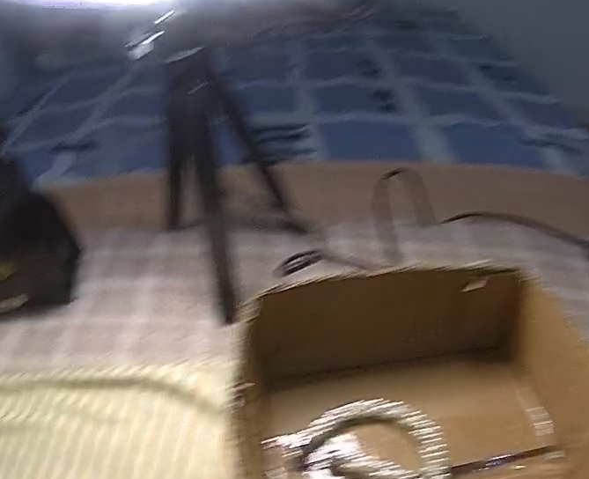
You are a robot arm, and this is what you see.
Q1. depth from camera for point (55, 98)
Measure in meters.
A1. About 0.890 m

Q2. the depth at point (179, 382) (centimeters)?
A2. About 30.1 cm

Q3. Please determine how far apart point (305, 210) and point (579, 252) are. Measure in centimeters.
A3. About 23.8 cm

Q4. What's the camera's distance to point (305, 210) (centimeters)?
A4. About 46.8 cm

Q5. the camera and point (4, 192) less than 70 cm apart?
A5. Yes

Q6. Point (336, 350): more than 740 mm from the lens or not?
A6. No

